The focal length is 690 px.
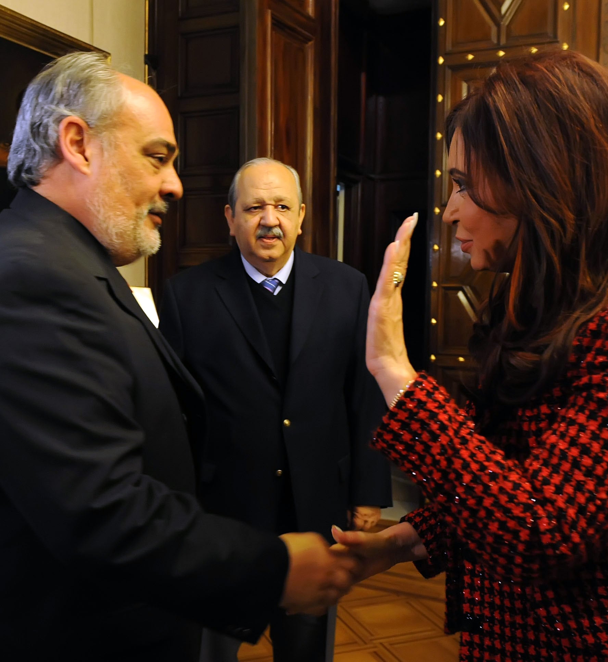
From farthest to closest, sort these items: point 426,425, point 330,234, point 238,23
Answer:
point 330,234 > point 238,23 > point 426,425

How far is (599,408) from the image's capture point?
1032 mm

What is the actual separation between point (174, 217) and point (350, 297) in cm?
232

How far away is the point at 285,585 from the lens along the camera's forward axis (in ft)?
4.23

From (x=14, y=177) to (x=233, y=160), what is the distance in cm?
317

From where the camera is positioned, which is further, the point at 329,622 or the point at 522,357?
the point at 329,622

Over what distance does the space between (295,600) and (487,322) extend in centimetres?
67

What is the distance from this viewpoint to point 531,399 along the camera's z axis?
1175mm

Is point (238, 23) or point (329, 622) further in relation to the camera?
point (238, 23)

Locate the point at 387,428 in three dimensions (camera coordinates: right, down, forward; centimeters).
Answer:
(14, 16, 115)

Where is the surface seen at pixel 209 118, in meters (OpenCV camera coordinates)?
(-0.64, -1.43, 4.66)

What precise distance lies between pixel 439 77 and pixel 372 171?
2.31 m

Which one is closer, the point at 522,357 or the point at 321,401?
the point at 522,357

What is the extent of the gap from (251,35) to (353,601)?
11.2 feet

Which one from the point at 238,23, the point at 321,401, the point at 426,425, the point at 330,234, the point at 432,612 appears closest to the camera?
the point at 426,425

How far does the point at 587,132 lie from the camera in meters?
1.13

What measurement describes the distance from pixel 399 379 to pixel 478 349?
251 millimetres

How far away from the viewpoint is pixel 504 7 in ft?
15.0

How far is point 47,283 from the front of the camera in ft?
3.89

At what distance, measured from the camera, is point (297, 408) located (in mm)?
2547

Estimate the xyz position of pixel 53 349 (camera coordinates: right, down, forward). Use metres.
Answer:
(-0.41, 0.03, 1.14)

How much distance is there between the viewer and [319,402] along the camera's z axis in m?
2.60

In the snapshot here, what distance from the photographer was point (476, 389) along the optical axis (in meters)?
1.34
